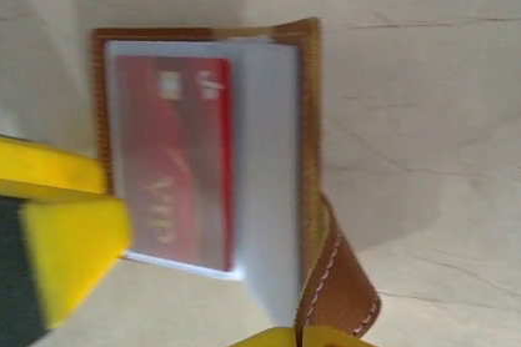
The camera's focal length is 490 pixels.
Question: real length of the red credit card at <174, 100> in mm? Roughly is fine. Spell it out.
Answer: Eighty-five millimetres.

